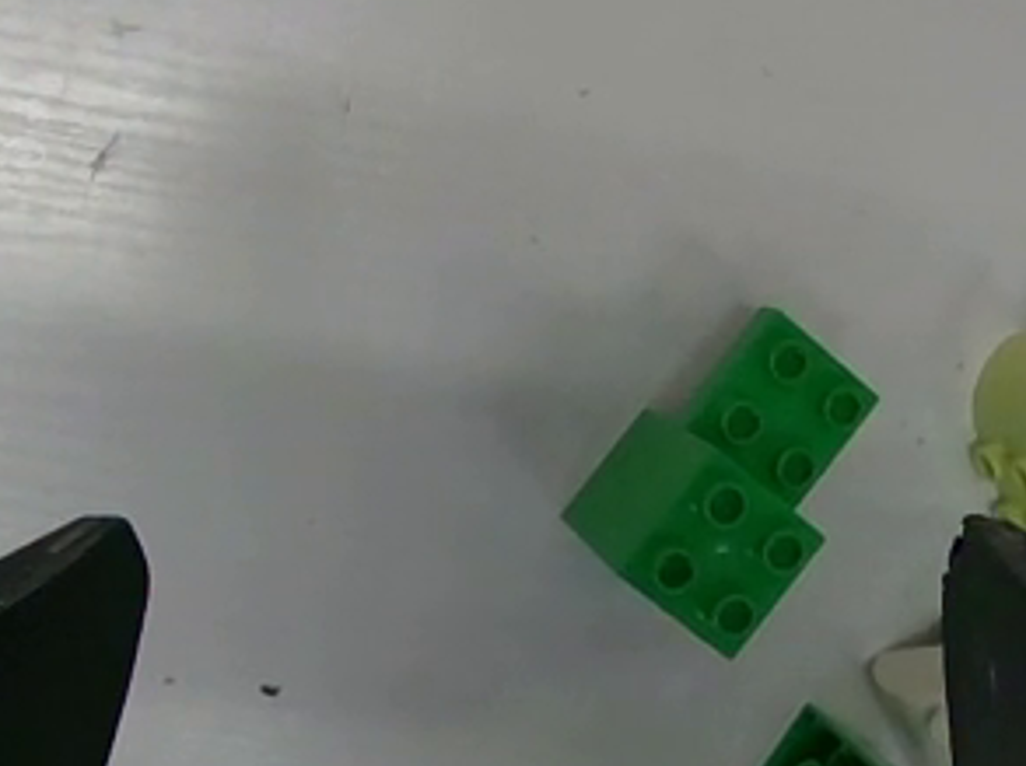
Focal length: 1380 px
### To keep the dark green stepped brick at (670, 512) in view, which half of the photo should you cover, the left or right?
left

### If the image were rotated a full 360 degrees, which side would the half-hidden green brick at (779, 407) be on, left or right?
right

